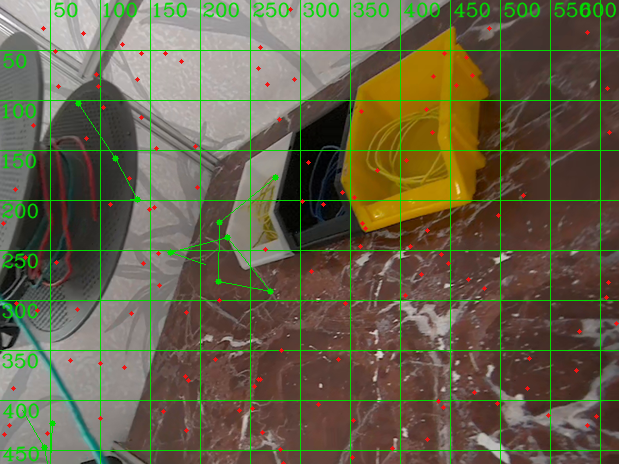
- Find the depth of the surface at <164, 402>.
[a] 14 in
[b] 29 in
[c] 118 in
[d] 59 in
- b
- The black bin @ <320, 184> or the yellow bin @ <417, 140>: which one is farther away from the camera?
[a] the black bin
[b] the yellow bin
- a
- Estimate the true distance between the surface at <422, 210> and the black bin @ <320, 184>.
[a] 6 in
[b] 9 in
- b
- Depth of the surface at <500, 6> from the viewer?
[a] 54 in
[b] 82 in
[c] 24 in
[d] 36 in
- c
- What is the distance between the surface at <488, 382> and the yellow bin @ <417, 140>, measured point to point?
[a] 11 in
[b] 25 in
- a
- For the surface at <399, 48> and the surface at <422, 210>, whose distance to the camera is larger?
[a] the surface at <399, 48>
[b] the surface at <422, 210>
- a
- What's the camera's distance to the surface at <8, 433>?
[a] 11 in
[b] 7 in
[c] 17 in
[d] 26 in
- d
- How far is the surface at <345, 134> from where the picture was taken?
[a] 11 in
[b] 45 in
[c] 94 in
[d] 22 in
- d
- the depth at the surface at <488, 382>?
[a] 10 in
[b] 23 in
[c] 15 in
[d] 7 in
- c
